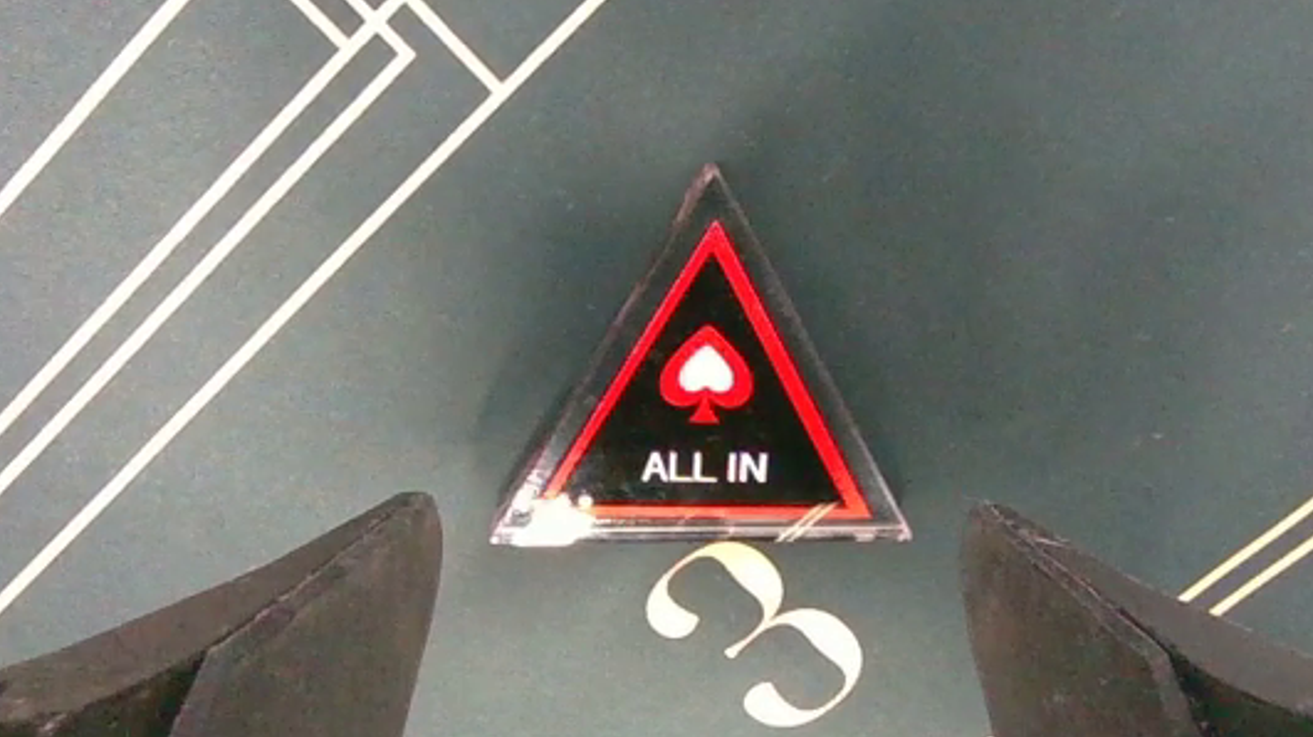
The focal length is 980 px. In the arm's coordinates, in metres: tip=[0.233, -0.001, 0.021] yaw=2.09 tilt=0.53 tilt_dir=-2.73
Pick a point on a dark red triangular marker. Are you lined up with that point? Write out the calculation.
Dark red triangular marker: pixel (705, 426)
Spot straight below the gripper: (696, 485)
Gap right in the image ≈ 0.001 m
Gap up in the image ≈ 0.011 m
Image right, in the arm's axes = (cos(yaw), sin(yaw)) = (cos(2.09), sin(2.09)) = (-0.496, 0.868)
Image up, in the arm's axes = (-sin(yaw), cos(yaw)) = (-0.868, -0.496)
Move = gap right × image right + gap up × image up = 0.001 × (-0.496, 0.868) + 0.011 × (-0.868, -0.496) = (-0.010, -0.005) m
Target = tip + move = (0.233, -0.001) + (-0.010, -0.005) = (0.223, -0.006) m
Length of the move = √((-0.010)² + (-0.005)²) = 0.011 m
Lined up (within 0.02 m)? 0.011 < 0.02, so yes
